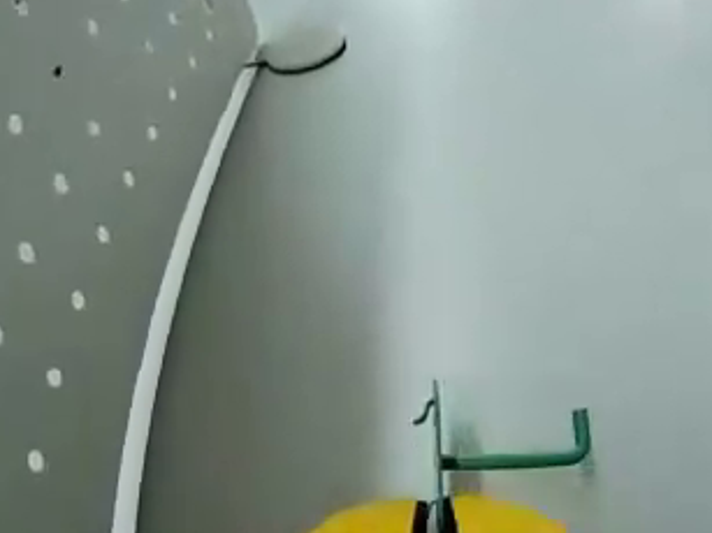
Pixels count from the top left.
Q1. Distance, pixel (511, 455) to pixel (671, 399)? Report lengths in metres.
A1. 0.055

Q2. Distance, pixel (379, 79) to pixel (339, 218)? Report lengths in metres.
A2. 0.097

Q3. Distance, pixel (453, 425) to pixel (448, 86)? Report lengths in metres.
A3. 0.169

